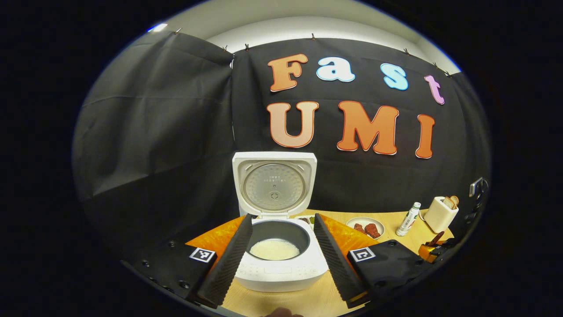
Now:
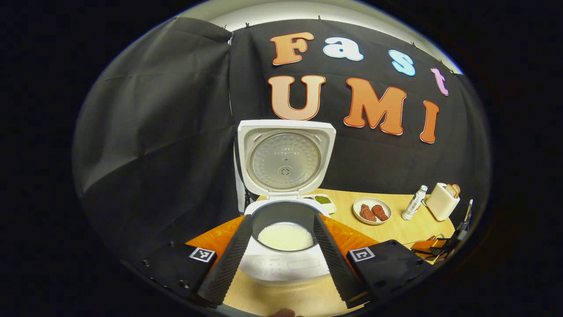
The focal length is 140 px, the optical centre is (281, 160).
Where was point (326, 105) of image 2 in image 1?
[320, 130]
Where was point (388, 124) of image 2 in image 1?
[381, 145]
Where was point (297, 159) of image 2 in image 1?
[283, 185]
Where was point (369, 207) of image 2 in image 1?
[362, 226]
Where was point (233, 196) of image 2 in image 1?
[236, 215]
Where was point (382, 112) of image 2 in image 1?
[375, 133]
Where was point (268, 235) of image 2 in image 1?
[259, 249]
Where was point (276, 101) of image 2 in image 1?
[274, 129]
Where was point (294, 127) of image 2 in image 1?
[279, 158]
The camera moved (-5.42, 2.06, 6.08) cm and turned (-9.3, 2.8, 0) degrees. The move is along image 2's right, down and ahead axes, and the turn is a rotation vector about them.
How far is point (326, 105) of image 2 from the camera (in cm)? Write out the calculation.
Match in image 1: (320, 130)
Lens distortion: too large to triangulate
Estimated depth ≈ 66.0 cm
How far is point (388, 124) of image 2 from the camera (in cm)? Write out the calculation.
Match in image 1: (381, 145)
Lens distortion: too large to triangulate
Estimated depth ≈ 56.1 cm
